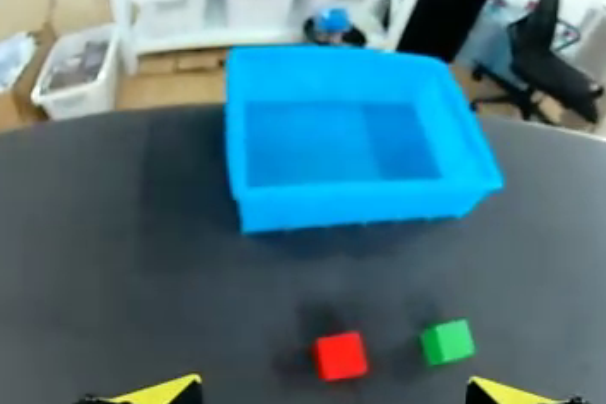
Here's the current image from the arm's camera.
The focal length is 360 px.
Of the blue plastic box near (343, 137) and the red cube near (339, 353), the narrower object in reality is the red cube.
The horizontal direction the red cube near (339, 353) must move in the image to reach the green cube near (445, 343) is right.
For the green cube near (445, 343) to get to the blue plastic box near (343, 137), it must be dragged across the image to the left.
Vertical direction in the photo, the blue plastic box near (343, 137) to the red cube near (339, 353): down.
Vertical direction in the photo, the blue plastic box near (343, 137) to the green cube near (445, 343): down.
